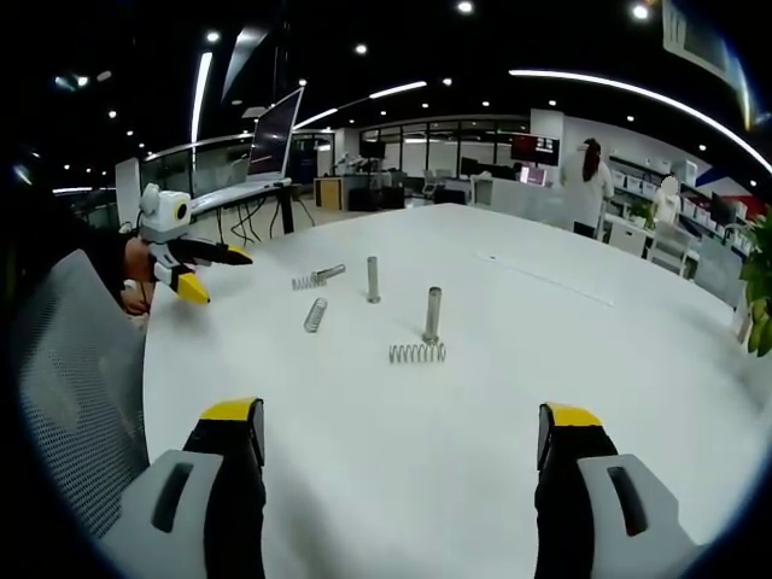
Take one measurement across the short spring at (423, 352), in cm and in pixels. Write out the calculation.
True span ≈ 5.4 cm
Endpoints: (388, 354), (445, 352)
Span in pixels = √((445 - 388)² + (354 - 352)²) = 57 px
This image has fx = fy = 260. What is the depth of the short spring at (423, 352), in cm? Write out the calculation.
Depth = focal length · true span / span in pixels = 260 · 5.4 / 57 = 24.6 cm
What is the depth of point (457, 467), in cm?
13.6
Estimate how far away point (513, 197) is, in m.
1.11
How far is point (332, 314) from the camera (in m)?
0.30
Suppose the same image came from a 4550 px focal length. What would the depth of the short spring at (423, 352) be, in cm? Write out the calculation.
Depth = focal length · true span / span in pixels = 4550 · 5.4 / 57 = 431.1 cm
